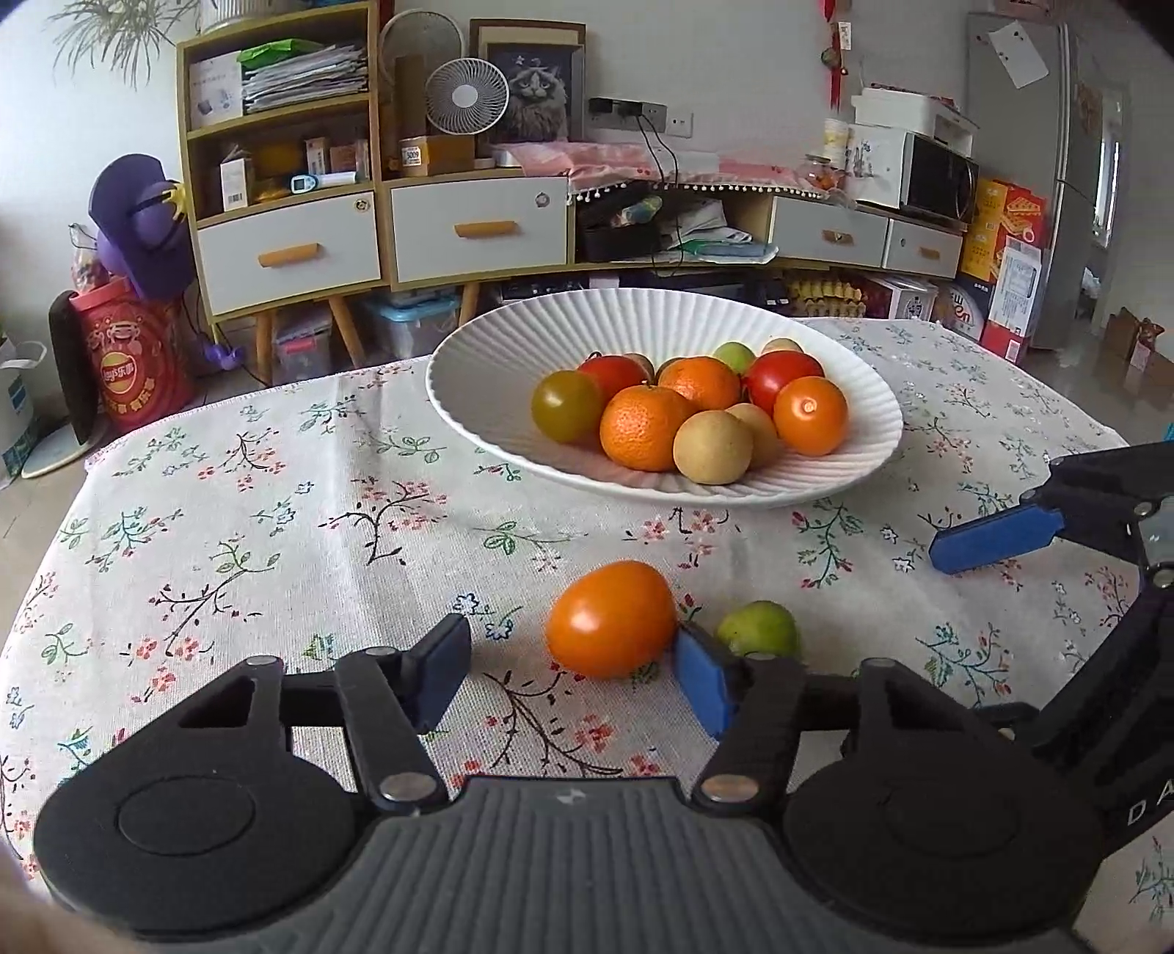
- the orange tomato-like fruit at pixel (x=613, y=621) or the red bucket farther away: The red bucket
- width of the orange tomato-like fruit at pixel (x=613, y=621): 3.6 cm
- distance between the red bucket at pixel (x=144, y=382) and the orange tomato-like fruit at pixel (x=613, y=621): 121.7 cm
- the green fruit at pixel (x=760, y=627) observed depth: 13.4 cm
